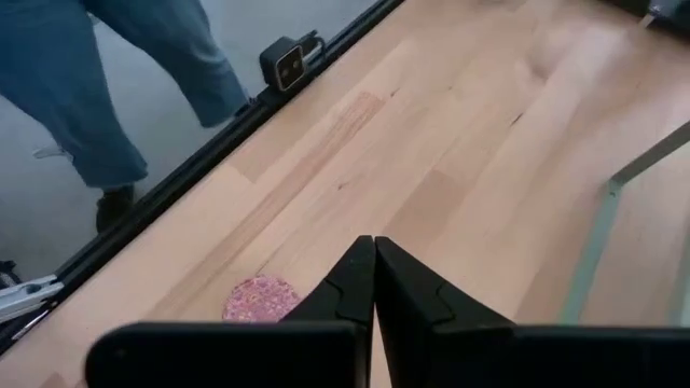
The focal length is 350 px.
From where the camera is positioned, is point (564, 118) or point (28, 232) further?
point (28, 232)

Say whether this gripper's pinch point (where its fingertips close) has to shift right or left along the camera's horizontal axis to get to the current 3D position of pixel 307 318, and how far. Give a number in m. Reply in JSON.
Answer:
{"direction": "left", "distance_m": 0.017}

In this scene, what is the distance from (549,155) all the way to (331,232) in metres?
0.264

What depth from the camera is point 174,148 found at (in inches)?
46.84

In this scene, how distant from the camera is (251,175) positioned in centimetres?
38.2

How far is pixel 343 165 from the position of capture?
1.273 feet

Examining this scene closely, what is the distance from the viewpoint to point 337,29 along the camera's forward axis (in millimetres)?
485

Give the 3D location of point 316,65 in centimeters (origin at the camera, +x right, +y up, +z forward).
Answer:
(-3.5, 16.4, 45.0)

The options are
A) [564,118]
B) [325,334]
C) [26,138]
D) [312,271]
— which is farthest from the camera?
[26,138]

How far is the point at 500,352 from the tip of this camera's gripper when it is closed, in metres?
0.072

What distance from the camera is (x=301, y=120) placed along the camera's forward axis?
417 millimetres

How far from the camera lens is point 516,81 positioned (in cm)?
44.9

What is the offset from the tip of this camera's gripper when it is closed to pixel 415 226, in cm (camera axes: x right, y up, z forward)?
(6.2, -1.6, 24.7)

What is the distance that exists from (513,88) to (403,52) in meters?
0.150

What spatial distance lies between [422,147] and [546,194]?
0.465ft

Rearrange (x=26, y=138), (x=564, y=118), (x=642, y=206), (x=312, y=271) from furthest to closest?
1. (x=26, y=138)
2. (x=564, y=118)
3. (x=642, y=206)
4. (x=312, y=271)

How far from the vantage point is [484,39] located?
48.5 centimetres

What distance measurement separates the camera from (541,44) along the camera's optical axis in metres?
0.480

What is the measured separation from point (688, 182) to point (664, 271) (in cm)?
11.9

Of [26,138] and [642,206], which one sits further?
[26,138]

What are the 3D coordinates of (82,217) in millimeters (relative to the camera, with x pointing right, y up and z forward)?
(-828, -78, 1098)

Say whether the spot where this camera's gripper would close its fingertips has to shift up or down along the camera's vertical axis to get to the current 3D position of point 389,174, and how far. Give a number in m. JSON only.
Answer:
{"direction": "up", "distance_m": 0.039}

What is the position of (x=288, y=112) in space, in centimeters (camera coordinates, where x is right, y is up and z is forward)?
(-6.7, 9.7, 42.3)

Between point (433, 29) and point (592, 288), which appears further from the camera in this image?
point (433, 29)

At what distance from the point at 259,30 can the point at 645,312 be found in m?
1.578

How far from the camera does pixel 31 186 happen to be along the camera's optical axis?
44.95 inches

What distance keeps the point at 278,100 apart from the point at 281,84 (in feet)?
0.072
